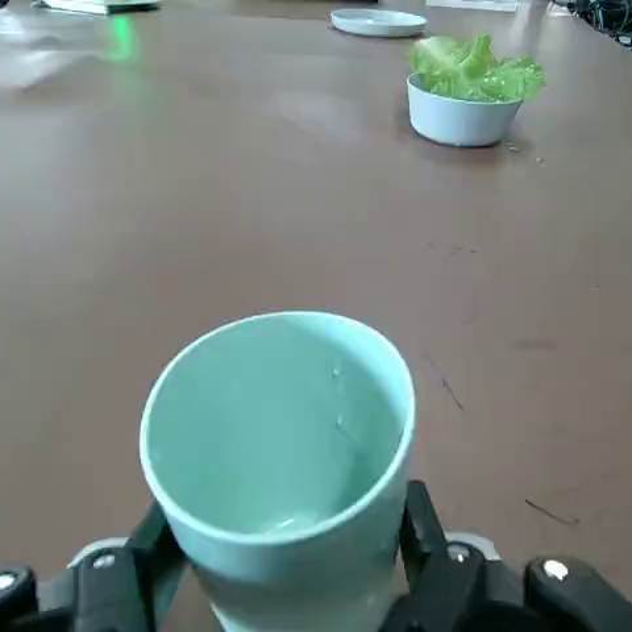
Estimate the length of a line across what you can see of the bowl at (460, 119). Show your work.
Real size ≈ 10.1 cm
Edges: (408, 104), (508, 129)
Size in the image = sqrt((508 - 408)^2 + (129 - 104)^2) = 103 px
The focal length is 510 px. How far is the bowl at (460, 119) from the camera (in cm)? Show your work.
Depth = focal length * real size / size in the image = 510 * 10.1 / 103 = 50.0 cm
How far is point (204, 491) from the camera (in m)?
0.15
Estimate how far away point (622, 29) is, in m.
1.11
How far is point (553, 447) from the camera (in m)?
0.23
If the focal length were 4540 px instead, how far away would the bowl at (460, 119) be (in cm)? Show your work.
Depth = focal length * real size / size in the image = 4540 * 10.1 / 103 = 445.2 cm
